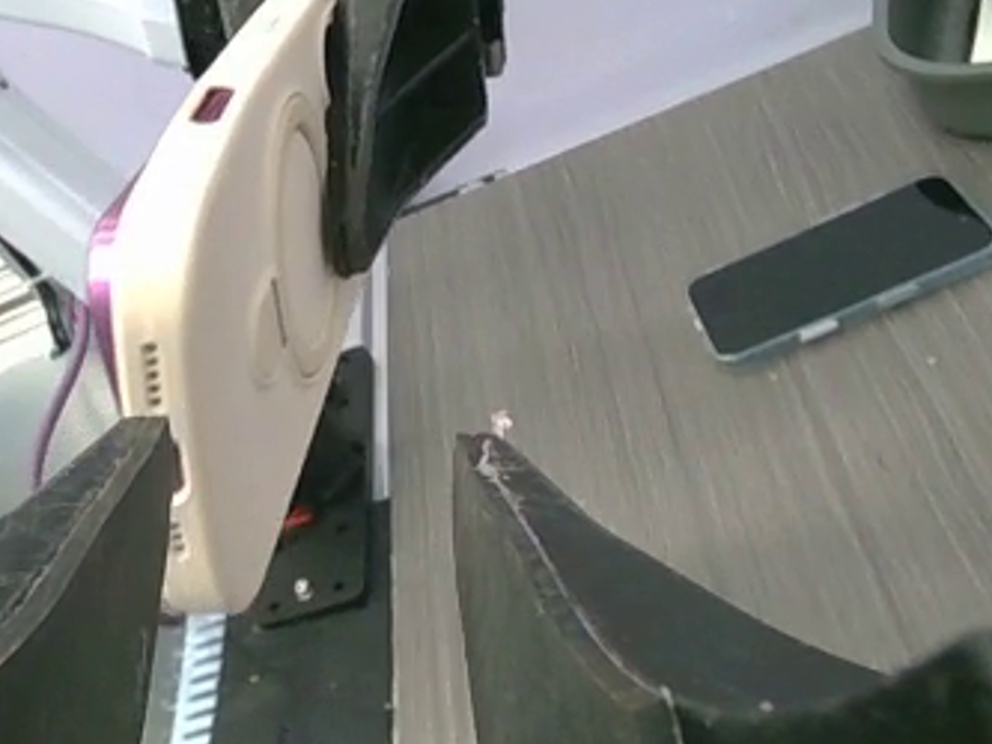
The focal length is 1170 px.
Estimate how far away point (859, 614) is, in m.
0.48
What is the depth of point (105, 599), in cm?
10.7
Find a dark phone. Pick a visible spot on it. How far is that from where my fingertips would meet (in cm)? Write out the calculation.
Where the fingertips would meet: pixel (307, 452), depth ≈ 14.9 cm
Dark phone: pixel (910, 239), depth ≈ 59.9 cm
Forward = object depth - fingertip depth = 59.9 - 14.9 = 45.0 cm
Right of the fingertips ≈ 30.3 cm
Down from the fingertips ≈ -5.5 cm
Total distance = √(forward² + right² + down²) = √(45.0² + 30.3² + (-5.5)²) = 54.5 cm
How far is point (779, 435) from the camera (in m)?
0.56
